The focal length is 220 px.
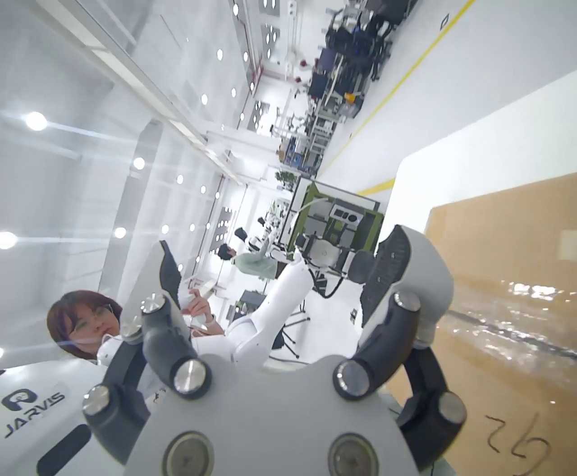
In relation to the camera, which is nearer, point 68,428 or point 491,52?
point 68,428

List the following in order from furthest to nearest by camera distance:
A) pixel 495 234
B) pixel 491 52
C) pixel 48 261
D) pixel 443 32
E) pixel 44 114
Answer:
pixel 48 261 → pixel 44 114 → pixel 443 32 → pixel 491 52 → pixel 495 234

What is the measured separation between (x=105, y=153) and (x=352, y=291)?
4262 millimetres

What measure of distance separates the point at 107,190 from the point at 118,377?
4.68 meters

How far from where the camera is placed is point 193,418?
0.162 ft

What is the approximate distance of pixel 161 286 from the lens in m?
0.09

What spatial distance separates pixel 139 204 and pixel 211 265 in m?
2.84

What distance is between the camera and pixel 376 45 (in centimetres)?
320.8

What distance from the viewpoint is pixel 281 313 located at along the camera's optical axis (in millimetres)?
539

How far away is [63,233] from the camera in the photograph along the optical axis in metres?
3.18

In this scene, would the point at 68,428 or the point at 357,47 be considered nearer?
the point at 68,428

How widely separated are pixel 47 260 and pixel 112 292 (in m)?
1.52

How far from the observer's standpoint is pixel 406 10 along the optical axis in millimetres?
2705

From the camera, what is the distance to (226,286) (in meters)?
6.13

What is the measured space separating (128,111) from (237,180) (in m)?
3.38

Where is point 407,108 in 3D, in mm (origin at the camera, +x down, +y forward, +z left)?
(-1273, 2177, -1370)

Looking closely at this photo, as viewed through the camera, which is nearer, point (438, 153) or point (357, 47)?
point (438, 153)

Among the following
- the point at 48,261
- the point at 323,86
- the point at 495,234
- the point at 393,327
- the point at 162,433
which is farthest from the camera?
the point at 323,86

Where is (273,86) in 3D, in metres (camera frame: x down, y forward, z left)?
(-4.190, 6.243, 0.130)

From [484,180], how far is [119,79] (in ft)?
14.76

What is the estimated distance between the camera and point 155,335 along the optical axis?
0.07m

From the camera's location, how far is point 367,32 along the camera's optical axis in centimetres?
310.8

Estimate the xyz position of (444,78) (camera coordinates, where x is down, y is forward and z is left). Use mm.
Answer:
(-1251, 1649, -1396)
